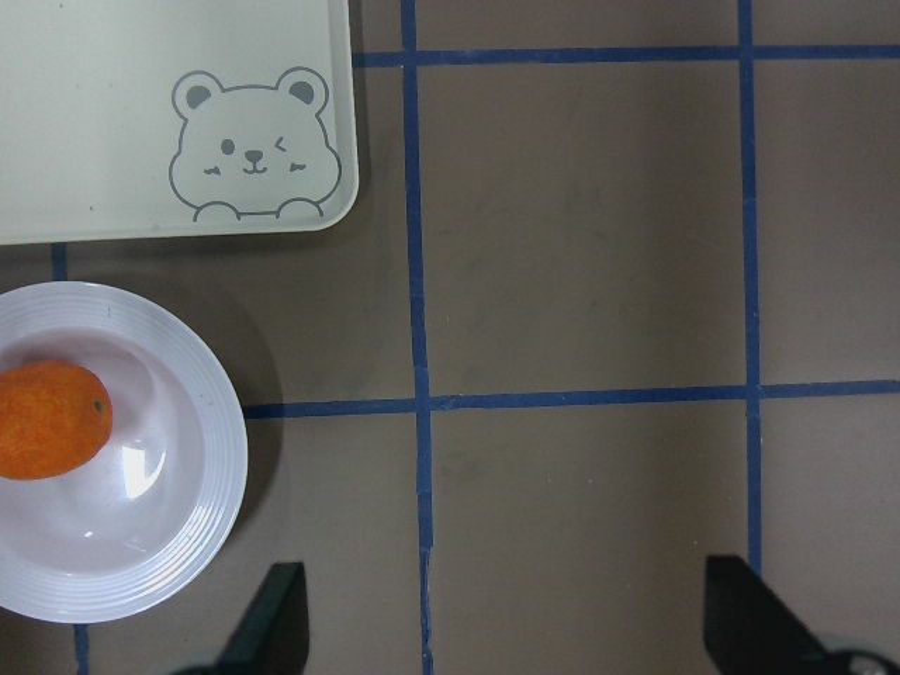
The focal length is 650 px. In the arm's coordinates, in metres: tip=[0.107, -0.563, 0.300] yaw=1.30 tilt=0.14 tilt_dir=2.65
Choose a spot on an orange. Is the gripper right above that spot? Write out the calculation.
Orange: at (54, 401)
Where the gripper would land: (459, 430)
Offset right in the image ~ -0.243 m
Offset up in the image ~ 0.032 m
Image right, in the arm's axes = (cos(yaw), sin(yaw)) = (cos(1.30), sin(1.30)) = (0.267, 0.964)
Image up, in the arm's axes = (-sin(yaw), cos(yaw)) = (-0.964, 0.267)
Move = offset right * image right + offset up * image up = -0.243 * (0.267, 0.964) + 0.032 * (-0.964, 0.267) = (-0.096, -0.226) m
Goal = tip + move = (0.107, -0.563) + (-0.096, -0.226) = (0.011, -0.789) m
Distance to move = sqrt((-0.096)**2 + (-0.226)**2) = 0.246 m
Lined up (within 0.02 m)? 0.246 >= 0.02, so no
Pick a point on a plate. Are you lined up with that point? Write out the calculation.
Plate: at (101, 540)
Where the gripper would land: (459, 430)
Offset right in the image ~ -0.246 m
Offset up in the image ~ -0.066 m
Image right, in the arm's axes = (cos(yaw), sin(yaw)) = (cos(1.30), sin(1.30)) = (0.267, 0.964)
Image up, in the arm's axes = (-sin(yaw), cos(yaw)) = (-0.964, 0.267)
Move = offset right * image right + offset up * image up = -0.246 * (0.267, 0.964) + (-0.066) * (-0.964, 0.267) = (-0.002, -0.255) m
Goal = tip + move = (0.107, -0.563) + (-0.002, -0.255) = (0.105, -0.818) m
Distance to move = sqrt((-0.002)**2 + (-0.255)**2) = 0.255 m
Lined up (within 0.02 m)? 0.255 >= 0.02, so no
